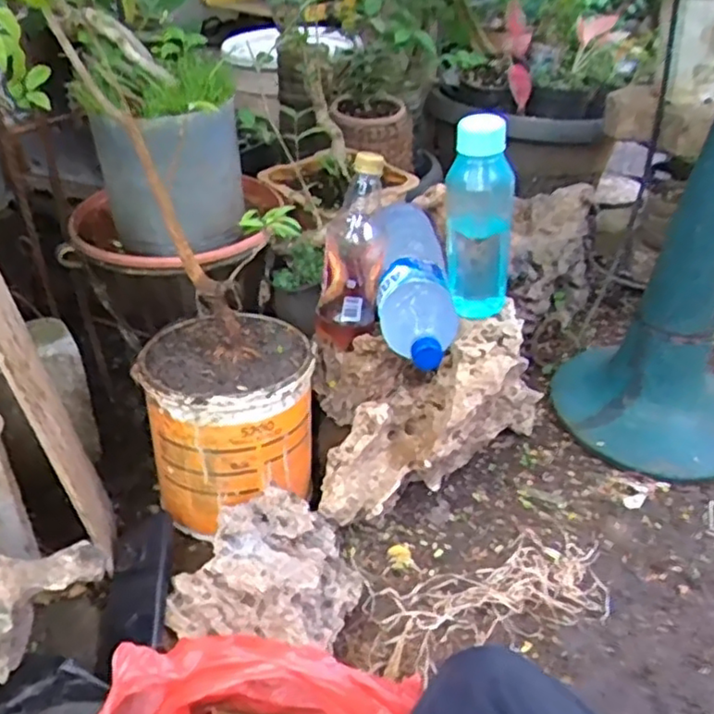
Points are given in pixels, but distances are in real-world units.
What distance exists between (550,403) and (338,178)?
45.3 cm

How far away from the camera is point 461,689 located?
1.636 ft

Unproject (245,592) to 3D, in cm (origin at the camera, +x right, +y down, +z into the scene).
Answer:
(-10.3, 21.8, 62.7)

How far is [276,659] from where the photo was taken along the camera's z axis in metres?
0.53

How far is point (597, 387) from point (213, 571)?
0.62 m

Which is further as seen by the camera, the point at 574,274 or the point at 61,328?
the point at 574,274

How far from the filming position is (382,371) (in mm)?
762

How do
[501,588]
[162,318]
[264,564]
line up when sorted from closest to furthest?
[264,564], [501,588], [162,318]

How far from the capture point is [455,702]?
0.49m

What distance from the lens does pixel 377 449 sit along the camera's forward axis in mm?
765

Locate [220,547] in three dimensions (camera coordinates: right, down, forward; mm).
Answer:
(-133, 185, 659)

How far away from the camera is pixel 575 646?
0.70 meters

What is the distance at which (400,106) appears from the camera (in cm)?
110.4

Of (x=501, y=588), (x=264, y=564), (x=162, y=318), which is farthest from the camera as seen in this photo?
(x=162, y=318)

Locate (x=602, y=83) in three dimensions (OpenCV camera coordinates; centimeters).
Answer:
(53.4, -59.4, 147.4)

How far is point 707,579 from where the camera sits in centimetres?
77.3

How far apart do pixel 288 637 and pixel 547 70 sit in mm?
1266

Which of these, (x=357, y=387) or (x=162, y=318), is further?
(x=162, y=318)

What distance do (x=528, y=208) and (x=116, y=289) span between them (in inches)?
26.37

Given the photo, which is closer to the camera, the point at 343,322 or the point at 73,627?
the point at 73,627

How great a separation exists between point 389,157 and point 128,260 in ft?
1.68

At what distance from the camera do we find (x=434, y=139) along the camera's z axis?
1.56 metres

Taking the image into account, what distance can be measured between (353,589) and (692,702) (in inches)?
13.84
